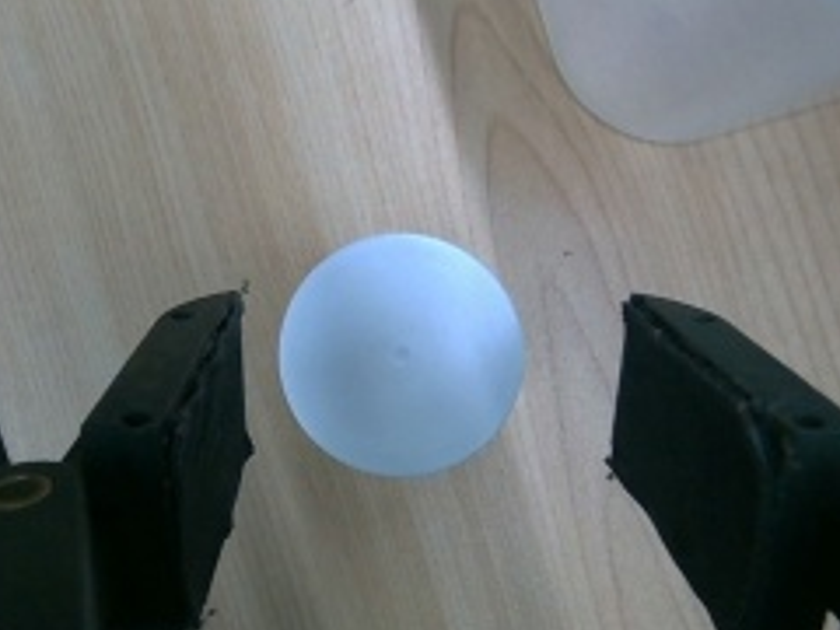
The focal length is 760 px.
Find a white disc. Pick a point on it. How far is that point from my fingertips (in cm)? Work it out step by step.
Where the fingertips would meet: at (426, 344), depth ~ 11.2 cm
White disc: at (400, 334), depth ~ 12.4 cm
Ahead = object depth - fingertip depth = 12.4 - 11.2 = 1.2 cm
Right of the fingertips ~ -0.3 cm
Down from the fingertips ~ -0.1 cm
Distance = sqrt(ahead**2 + right**2 + down**2) = sqrt(1.2**2 + (-0.3)**2 + (-0.1)**2) = 1.2 cm
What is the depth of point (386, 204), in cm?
17.7
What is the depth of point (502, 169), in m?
0.177
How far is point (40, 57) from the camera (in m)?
0.178
